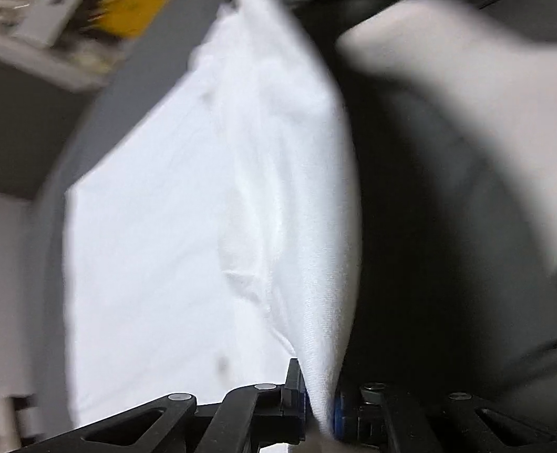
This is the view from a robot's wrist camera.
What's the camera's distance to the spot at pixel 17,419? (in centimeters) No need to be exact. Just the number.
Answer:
99
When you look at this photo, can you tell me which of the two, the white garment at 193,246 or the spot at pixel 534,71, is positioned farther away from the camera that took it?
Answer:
white garment at 193,246
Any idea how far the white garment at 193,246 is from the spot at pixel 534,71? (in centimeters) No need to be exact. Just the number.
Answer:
30
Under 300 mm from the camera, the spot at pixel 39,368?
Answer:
No
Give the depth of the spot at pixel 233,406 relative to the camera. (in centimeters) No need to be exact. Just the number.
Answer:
9
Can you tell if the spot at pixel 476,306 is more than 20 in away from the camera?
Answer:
No
